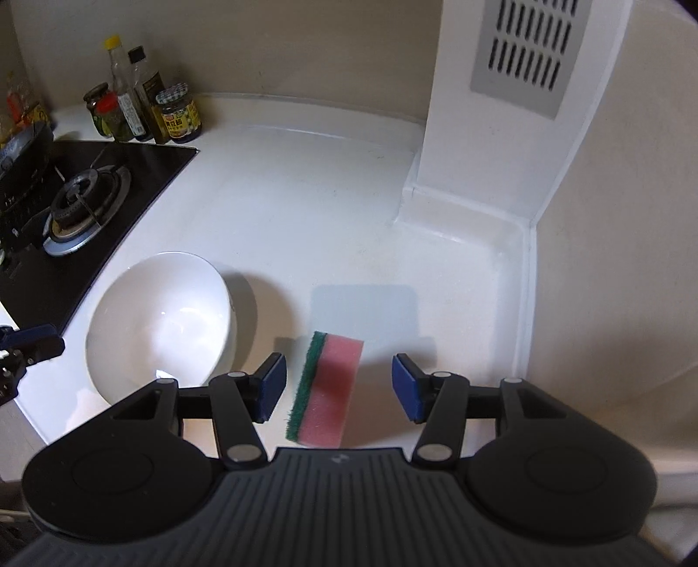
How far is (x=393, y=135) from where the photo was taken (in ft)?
1.479

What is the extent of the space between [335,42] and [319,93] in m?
0.094

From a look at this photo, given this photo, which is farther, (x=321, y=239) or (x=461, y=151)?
(x=321, y=239)

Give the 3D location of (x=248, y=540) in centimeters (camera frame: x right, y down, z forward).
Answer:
(-1.3, 3.8, 3.5)

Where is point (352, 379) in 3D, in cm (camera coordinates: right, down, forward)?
(0.8, 5.8, 18.4)

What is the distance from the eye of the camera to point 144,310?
0.998 ft

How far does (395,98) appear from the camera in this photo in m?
0.409

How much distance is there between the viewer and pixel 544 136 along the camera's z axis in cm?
23.4

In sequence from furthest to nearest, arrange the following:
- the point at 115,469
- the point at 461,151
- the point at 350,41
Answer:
the point at 350,41, the point at 461,151, the point at 115,469

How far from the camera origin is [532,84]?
20.1 cm

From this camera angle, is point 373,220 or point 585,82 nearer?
point 585,82

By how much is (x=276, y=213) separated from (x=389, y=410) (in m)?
0.271

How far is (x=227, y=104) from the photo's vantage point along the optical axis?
49.6 centimetres

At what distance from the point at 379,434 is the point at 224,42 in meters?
0.584

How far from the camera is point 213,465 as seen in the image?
0.170 feet

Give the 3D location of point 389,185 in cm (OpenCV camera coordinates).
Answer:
(7.0, -12.9, 42.4)

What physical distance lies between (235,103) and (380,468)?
0.589 metres

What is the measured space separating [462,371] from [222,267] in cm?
28.5

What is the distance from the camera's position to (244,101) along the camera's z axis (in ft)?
1.587

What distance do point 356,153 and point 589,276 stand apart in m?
0.375

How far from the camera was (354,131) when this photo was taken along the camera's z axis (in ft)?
1.541

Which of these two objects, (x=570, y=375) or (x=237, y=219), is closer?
(x=570, y=375)

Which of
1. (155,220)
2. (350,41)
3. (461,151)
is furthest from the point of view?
(155,220)
